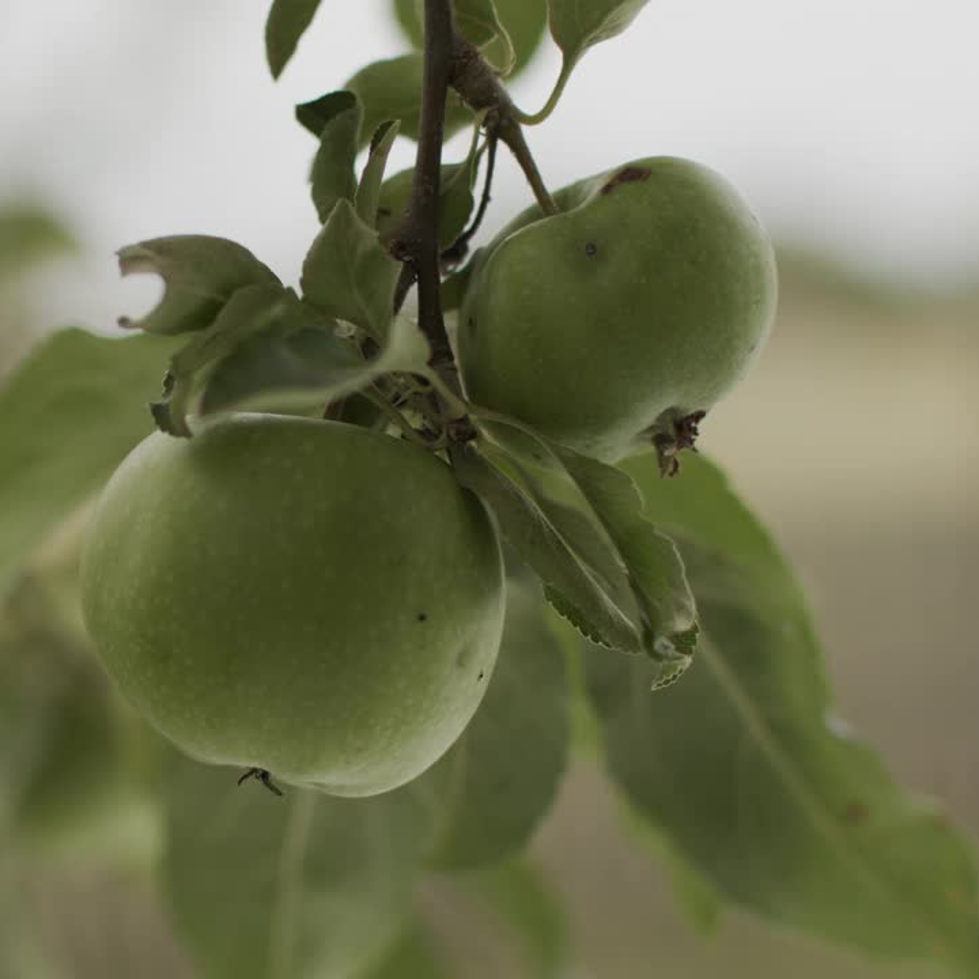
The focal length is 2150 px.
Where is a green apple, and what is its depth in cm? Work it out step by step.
Position in the image: (295, 600)
Opposite edges: (90, 526), (490, 669)
Apparent span = sqrt((490 - 90)^2 + (669 - 526)^2) = 425 px
True span: about 5.7 cm
Depth = focal length * true span / apparent span = 2150 * 5.7 / 425 = 28.8 cm
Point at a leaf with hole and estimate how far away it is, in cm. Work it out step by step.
Position in the image: (191, 279)
Opposite edges: (118, 321), (265, 265)
Apparent span = sqrt((265 - 118)^2 + (321 - 265)^2) = 157 px
True span: about 2.1 cm
Depth = focal length * true span / apparent span = 2150 * 2.1 / 157 = 28.8 cm
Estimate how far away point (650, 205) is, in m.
0.293
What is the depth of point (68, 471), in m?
0.367
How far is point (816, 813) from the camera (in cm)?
39.2
